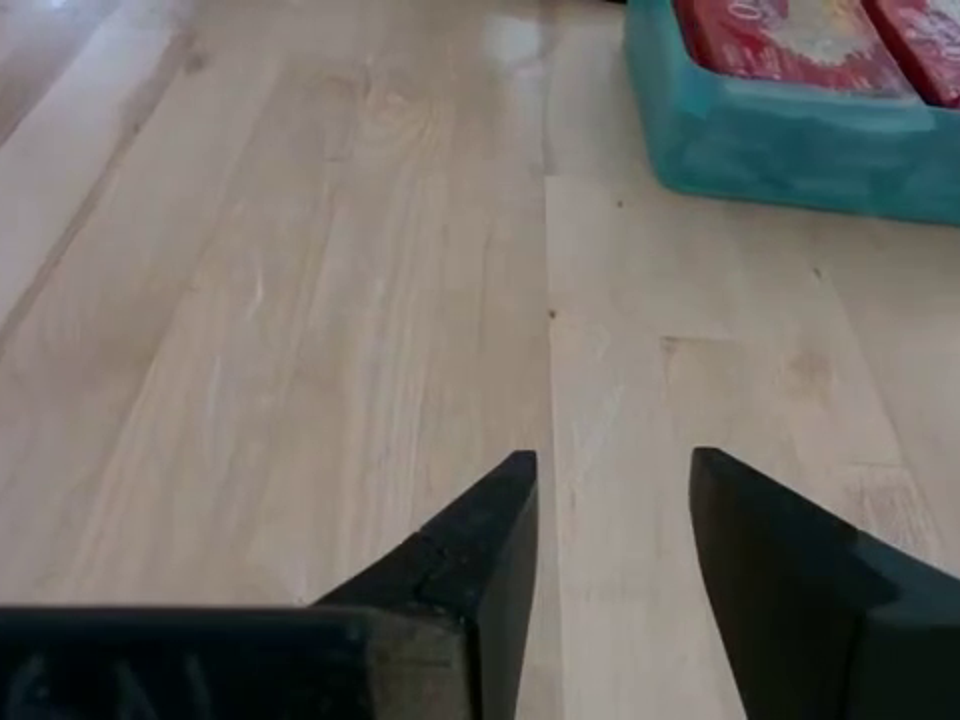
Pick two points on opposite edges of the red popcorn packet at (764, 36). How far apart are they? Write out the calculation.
Physical span ~ 10.4 cm
Opposite edges: (682, 27), (886, 50)
Span in the image = sqrt((886 - 682)**2 + (50 - 27)**2) = 205 px
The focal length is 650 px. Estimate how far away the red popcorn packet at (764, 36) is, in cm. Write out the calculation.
Depth = focal length * physical span / span in the image = 650 * 10.4 / 205 = 33.0 cm
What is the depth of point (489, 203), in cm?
30.1
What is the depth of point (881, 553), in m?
0.069
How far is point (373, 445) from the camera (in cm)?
21.6
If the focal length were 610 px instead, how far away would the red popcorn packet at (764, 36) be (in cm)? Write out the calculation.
Depth = focal length * physical span / span in the image = 610 * 10.4 / 205 = 30.9 cm
